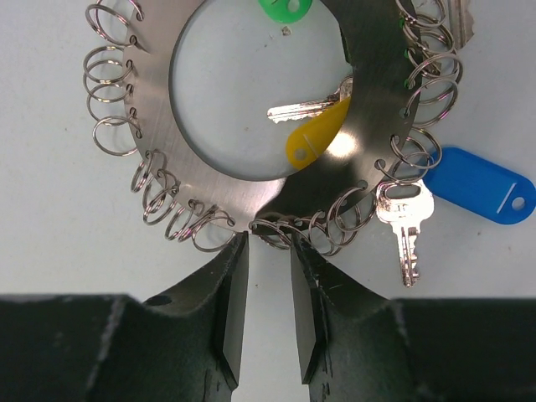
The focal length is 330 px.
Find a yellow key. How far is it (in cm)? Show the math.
Position in the image: (311, 138)
Endpoints: (289, 161), (350, 100)
Size in the image = √((350 − 289)² + (161 − 100)²) = 86 px
True size ≈ 4.0 cm
Depth = focal length × true size / size in the image = 330 × 4.0 / 86 = 15.3 cm
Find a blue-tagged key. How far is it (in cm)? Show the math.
Position in the image: (477, 184)
Endpoints: (471, 211), (492, 163)
Size in the image = √((492 − 471)² + (211 − 163)²) = 52 px
True size ≈ 2.3 cm
Depth = focal length × true size / size in the image = 330 × 2.3 / 52 = 14.6 cm
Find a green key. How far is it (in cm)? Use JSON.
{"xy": [286, 12], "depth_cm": 15.1}
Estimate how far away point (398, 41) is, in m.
0.138
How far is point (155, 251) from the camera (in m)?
0.191
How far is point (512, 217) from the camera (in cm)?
14.4
